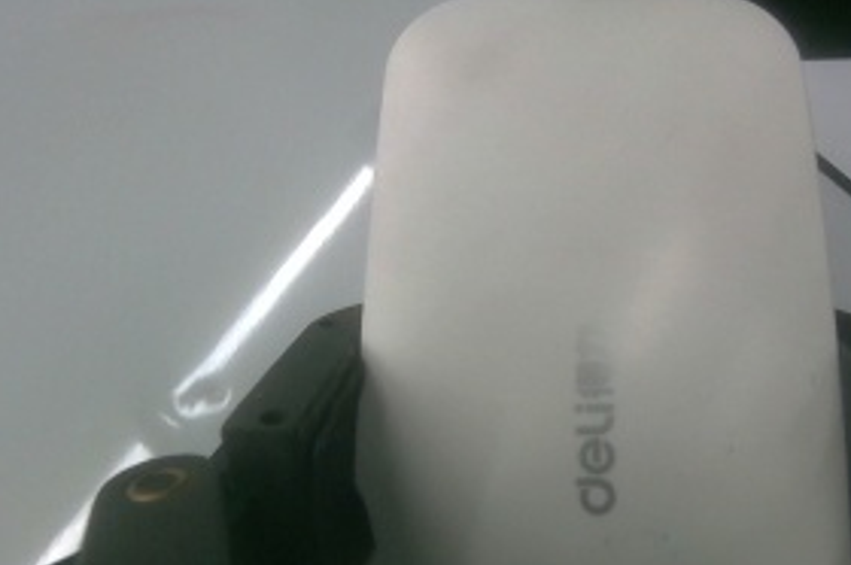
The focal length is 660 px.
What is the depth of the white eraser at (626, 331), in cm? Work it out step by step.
Real size: about 6.2 cm
Opposite edges: (366, 331), (834, 331)
Size in the image = 834 - 366 = 468 px
Distance = focal length * real size / size in the image = 660 * 6.2 / 468 = 8.7 cm
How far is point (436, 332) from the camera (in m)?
0.087
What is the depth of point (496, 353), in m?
0.086
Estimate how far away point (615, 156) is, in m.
0.092
